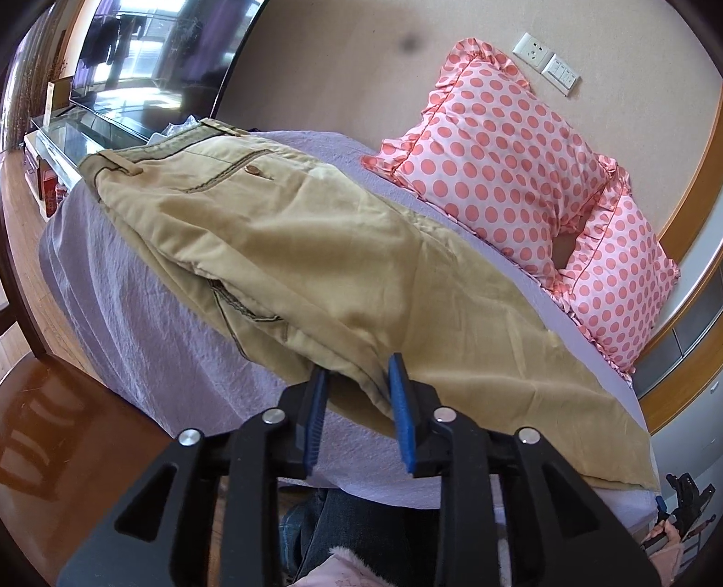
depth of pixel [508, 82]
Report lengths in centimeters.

The depth is 41.6 centimeters.

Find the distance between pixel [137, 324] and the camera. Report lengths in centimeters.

Approximately 15.3 centimeters.

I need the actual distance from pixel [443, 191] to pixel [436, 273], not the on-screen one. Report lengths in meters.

Around 0.281 meters, point to point.

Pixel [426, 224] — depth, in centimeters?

Approximately 29.6 centimeters.

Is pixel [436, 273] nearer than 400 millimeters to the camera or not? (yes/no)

yes

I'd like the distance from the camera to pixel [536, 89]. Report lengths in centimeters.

I'd estimate 44.0 centimeters.

